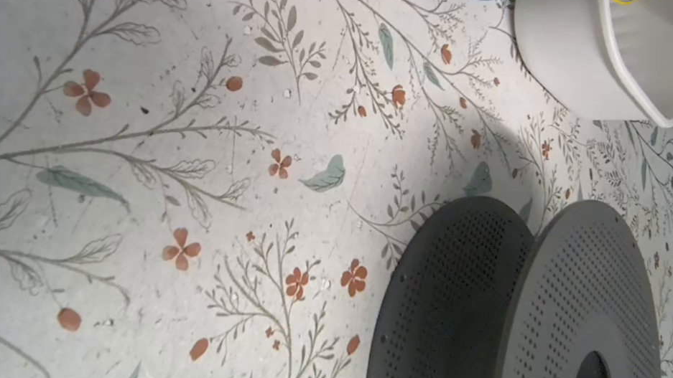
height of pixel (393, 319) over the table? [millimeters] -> ~0mm
